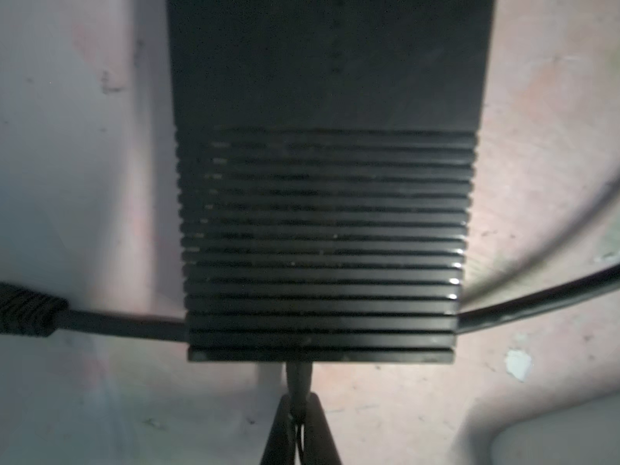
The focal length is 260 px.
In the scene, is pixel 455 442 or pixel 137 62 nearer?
pixel 137 62

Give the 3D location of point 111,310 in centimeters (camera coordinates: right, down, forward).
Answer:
(-6.9, 2.5, 8.5)

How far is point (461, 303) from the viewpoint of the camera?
3.63 inches

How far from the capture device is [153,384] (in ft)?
0.291

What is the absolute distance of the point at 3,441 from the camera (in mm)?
88

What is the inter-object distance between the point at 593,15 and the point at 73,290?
17.7cm

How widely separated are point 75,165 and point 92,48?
0.104ft

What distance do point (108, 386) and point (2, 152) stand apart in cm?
7.9

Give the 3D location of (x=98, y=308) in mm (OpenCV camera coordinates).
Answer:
(-73, 24, 84)

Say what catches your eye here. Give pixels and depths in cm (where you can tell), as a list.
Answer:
- plug (298, 374): 7.8 cm
- switch (322, 202)

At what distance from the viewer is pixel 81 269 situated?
3.25 inches

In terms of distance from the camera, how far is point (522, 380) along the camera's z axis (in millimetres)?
97

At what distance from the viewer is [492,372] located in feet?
0.316

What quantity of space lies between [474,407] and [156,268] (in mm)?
125

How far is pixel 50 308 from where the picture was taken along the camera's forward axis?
0.261 feet

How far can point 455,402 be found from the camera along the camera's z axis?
9.7 centimetres

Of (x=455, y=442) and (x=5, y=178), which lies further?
(x=455, y=442)
